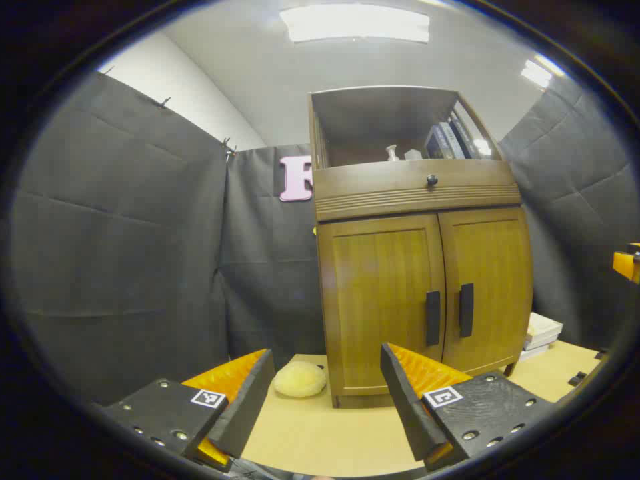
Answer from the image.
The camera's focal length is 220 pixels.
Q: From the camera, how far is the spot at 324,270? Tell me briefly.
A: It's roughly 38.0 cm from the lens.
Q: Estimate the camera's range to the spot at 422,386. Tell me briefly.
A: 7.0 cm.
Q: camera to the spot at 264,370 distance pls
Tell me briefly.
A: Around 10.7 cm.
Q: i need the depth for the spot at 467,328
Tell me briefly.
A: Looks like 30.5 cm.
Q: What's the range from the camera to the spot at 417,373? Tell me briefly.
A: Around 8.4 cm.
